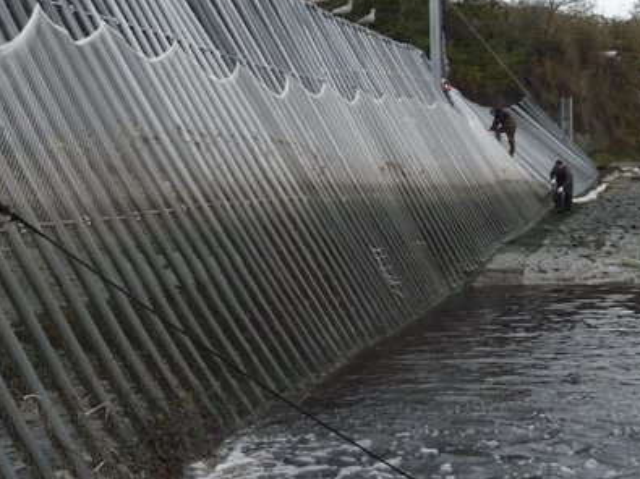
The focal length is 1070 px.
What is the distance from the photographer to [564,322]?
1481 cm

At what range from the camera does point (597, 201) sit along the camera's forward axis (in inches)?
1352

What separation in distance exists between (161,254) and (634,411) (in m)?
4.62

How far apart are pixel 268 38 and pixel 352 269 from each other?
7465 mm

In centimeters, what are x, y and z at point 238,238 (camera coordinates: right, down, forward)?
(-87, -1, 1184)

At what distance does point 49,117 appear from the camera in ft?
32.1

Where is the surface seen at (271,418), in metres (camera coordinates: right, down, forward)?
(-0.44, 1.66, 10.05)

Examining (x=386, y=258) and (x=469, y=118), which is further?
(x=469, y=118)

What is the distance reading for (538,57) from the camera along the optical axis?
56864 mm

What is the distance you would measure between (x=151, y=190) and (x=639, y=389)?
5238 millimetres

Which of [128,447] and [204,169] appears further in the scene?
[204,169]

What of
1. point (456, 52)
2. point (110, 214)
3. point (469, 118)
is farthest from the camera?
point (456, 52)

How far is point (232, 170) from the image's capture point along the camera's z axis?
12768mm

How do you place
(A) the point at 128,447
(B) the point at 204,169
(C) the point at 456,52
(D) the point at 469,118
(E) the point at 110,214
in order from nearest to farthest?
(A) the point at 128,447 → (E) the point at 110,214 → (B) the point at 204,169 → (D) the point at 469,118 → (C) the point at 456,52

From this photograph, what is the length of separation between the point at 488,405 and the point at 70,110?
15.9 feet

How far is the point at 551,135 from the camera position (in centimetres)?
4306

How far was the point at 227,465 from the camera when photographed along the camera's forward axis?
8615 millimetres

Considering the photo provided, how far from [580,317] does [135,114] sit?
23.5 feet

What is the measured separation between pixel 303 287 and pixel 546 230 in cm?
1495

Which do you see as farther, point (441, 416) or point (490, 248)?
point (490, 248)

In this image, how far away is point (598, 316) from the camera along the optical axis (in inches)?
598

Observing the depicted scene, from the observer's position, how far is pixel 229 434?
369 inches

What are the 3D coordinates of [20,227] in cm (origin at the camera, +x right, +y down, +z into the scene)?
(-222, -9, 827)
